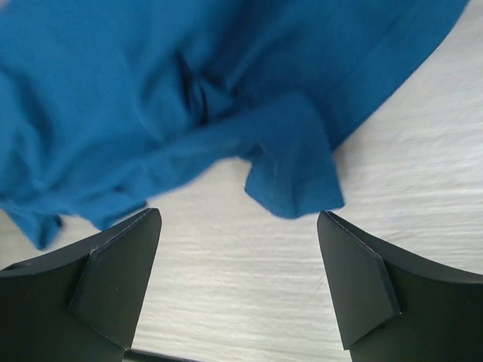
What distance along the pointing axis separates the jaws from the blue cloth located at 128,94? Approximately 10.3 cm
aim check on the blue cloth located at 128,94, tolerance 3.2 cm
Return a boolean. False
